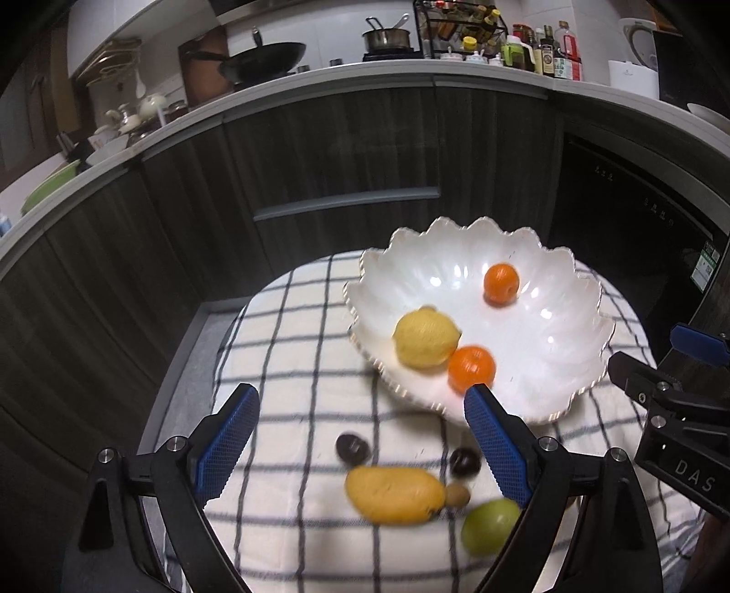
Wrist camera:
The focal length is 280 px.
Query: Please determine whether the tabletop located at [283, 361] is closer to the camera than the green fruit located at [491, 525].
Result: No.
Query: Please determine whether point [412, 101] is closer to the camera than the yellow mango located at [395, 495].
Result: No.
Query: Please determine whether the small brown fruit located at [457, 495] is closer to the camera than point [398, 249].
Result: Yes.
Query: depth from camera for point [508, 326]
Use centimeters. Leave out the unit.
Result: 29.6
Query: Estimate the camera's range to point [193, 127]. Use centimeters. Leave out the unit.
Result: 58.9
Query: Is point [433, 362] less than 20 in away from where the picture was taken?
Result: Yes.
